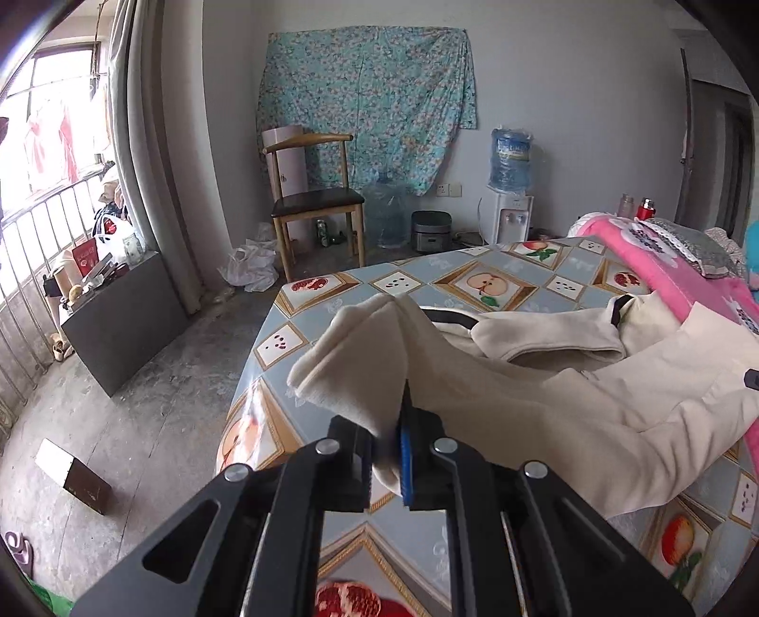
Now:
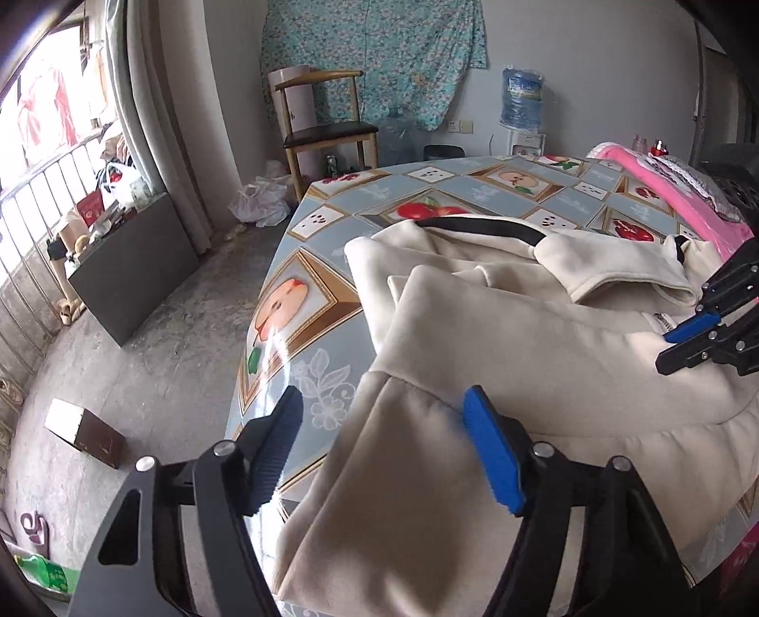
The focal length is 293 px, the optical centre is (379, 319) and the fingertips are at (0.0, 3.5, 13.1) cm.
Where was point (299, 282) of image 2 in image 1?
[255, 421]
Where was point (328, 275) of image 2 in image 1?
[279, 419]
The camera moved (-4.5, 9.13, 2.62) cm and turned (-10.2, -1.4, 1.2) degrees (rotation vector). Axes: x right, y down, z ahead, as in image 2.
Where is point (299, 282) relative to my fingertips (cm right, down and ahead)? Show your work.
Match in image 1: (255, 421)
Lens distortion: too large to triangulate
Depth by eye ≈ 26.1 cm
Right of the camera ≈ -7.4 cm
Down from the camera ≈ -3.4 cm
Offset = (right, down, depth) - fingertips = (-7.4, -3.4, 26.1) - (0.0, 3.5, 13.1) = (-7.4, -6.9, 13.0) cm
Between the fingers? no
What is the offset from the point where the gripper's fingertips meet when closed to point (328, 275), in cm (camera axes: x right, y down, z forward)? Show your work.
Match in image 1: (279, 419)
Lens distortion: too large to triangulate
Depth by eye ≈ 25.6 cm
Right of the camera = (x - centre x) × depth / focal length = (328 - 379) × 25.6 / 293 = -4.5 cm
Down from the camera = (y - centre y) × depth / focal length = (275 - 319) × 25.6 / 293 = -3.8 cm
Offset = (right, down, depth) - fingertips = (-4.5, -3.8, 25.6) - (0.0, 3.5, 13.1) = (-4.5, -7.3, 12.5) cm
Between the fingers? no
